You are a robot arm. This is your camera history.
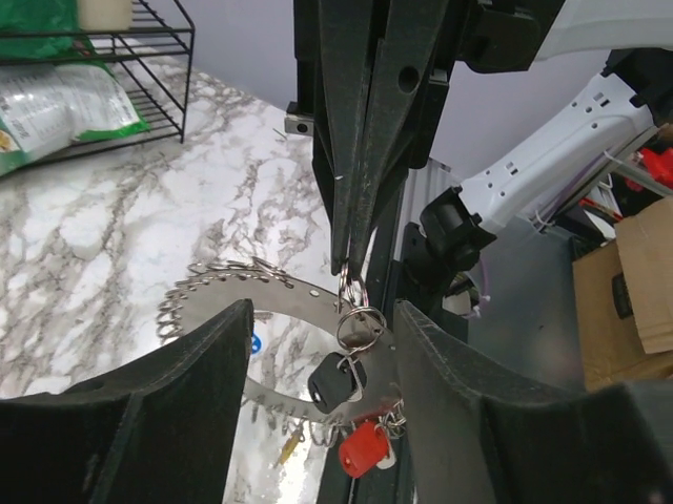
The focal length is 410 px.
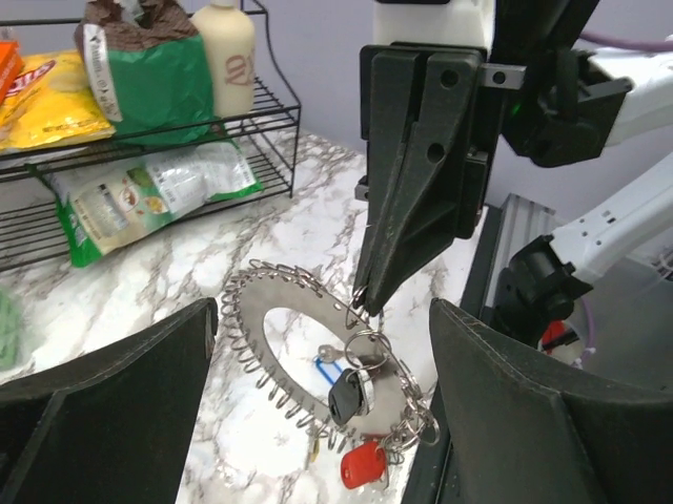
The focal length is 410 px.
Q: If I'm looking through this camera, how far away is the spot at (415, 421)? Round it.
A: 8 inches
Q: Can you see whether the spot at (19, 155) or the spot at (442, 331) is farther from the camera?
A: The spot at (19, 155)
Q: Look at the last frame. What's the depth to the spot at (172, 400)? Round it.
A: 4 inches
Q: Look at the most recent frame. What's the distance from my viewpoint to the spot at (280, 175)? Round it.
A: 28 inches
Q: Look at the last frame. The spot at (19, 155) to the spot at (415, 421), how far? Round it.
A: 17 inches
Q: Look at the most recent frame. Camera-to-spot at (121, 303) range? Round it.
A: 20 inches
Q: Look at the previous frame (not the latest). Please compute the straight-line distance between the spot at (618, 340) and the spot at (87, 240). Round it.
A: 27 inches
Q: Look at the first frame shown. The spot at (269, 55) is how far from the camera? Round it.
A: 28 inches
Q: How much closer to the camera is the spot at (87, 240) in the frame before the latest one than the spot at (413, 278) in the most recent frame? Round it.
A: 7 inches
